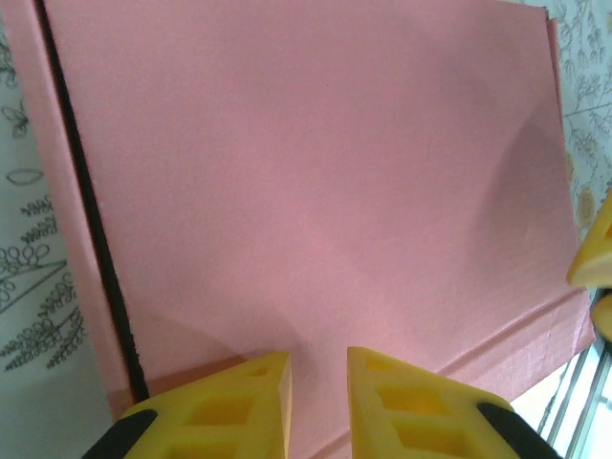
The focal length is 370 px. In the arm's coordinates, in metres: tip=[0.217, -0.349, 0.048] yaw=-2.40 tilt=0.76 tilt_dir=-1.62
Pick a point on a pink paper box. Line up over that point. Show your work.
Pink paper box: at (323, 177)
Where the gripper would land: (297, 357)
Offset right in the image ≈ 0.009 m
Offset up in the image ≈ 0.050 m
Image right, in the arm's axes = (cos(yaw), sin(yaw)) = (cos(-2.40), sin(-2.40)) = (-0.737, -0.675)
Image up, in the arm's axes = (-sin(yaw), cos(yaw)) = (0.675, -0.737)
Move = offset right × image right + offset up × image up = 0.009 × (-0.737, -0.675) + 0.050 × (0.675, -0.737) = (0.027, -0.043) m
New position = tip + move = (0.217, -0.349) + (0.027, -0.043) = (0.244, -0.392) m
Distance to move = √(0.027² + (-0.043)²) = 0.051 m
Lined up already (within 0.02 m)? 0.051 ≥ 0.02, so no
